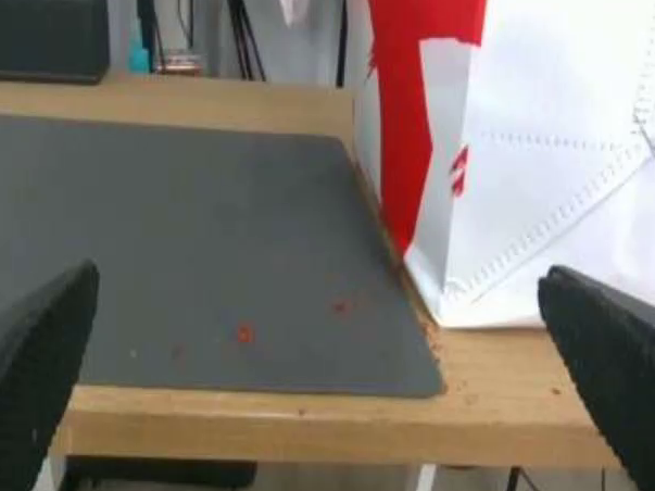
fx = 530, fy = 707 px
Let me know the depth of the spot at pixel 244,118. 0.699m
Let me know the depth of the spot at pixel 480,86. 0.299m
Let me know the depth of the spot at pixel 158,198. 0.451m
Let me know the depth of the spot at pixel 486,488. 1.487m
